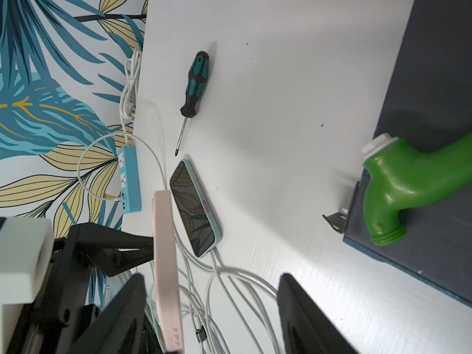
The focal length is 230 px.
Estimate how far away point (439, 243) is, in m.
0.14
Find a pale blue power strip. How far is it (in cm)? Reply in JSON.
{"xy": [131, 180], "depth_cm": 57.4}
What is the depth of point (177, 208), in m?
0.44
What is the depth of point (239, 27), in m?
0.32
